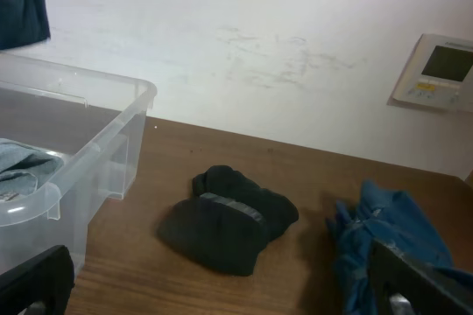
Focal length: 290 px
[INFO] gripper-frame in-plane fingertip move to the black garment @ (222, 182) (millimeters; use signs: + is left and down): (-19, 120)
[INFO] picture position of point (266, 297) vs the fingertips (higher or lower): lower
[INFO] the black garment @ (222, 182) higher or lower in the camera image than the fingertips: higher
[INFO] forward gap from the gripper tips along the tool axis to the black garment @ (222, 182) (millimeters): 263
